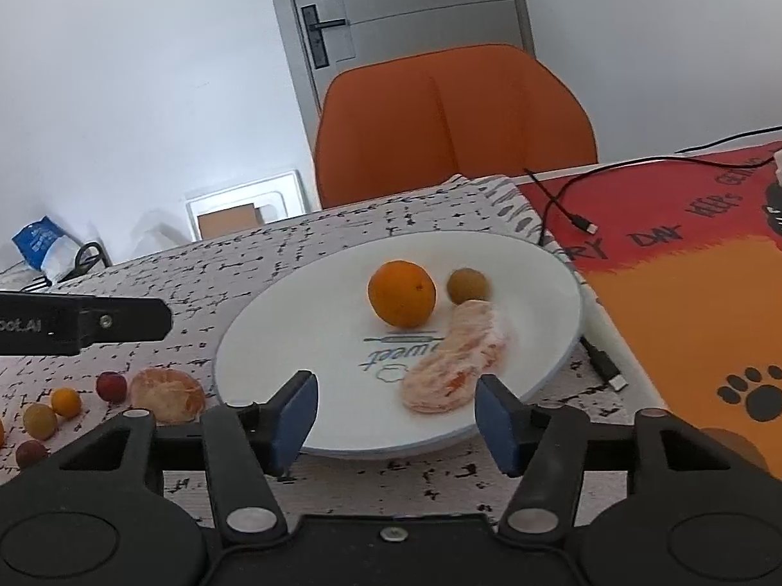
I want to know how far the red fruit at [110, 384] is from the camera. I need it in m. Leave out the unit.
0.293
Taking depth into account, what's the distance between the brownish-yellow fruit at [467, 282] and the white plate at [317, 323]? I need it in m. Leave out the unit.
0.104
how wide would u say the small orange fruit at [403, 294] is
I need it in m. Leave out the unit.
0.044
